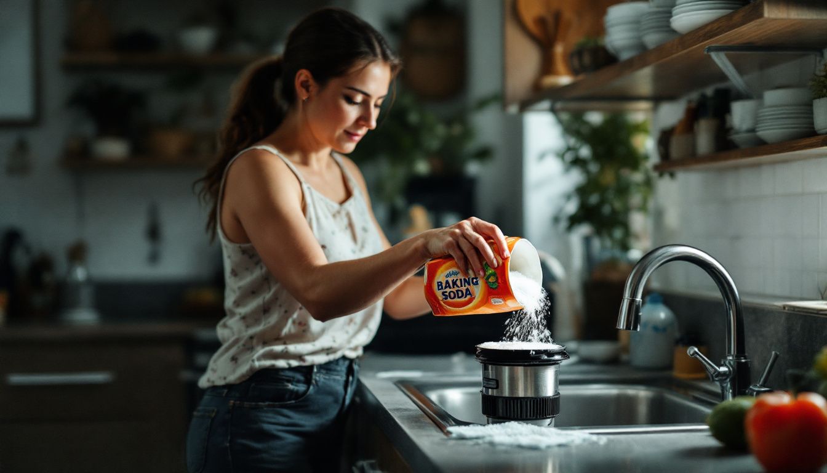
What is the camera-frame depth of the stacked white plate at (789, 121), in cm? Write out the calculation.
Edge pixels: (756, 125), (813, 122)
True size parallel to the image plane ~ 9.3 cm
Size in pixels = sqrt((813 - 756)**2 + (125 - 122)**2) = 57 px
Focal length ~ 880 px
Depth = focal length * true size / size in pixels = 880 * 9.3 / 57 = 143.6 cm
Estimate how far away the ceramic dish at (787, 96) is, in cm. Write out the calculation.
Edge pixels: (762, 97), (811, 95)
True size parallel to the image plane ~ 7.9 cm
Size in pixels = sqrt((811 - 762)**2 + (97 - 95)**2) = 49 px
Depth = focal length * true size / size in pixels = 880 * 7.9 / 49 = 141.9 cm
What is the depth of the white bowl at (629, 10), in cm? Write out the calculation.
Edge pixels: (606, 10), (648, 8)
True size parallel to the image plane ~ 8.4 cm
Size in pixels = sqrt((648 - 606)**2 + (10 - 8)**2) = 42 px
Depth = focal length * true size / size in pixels = 880 * 8.4 / 42 = 176.0 cm
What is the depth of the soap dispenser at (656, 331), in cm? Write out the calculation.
Edge pixels: (657, 292), (640, 368)
True size parallel to the image plane ~ 17.2 cm
Size in pixels = sqrt((657 - 640)**2 + (368 - 292)**2) = 78 px
Depth = focal length * true size / size in pixels = 880 * 17.2 / 78 = 194.1 cm
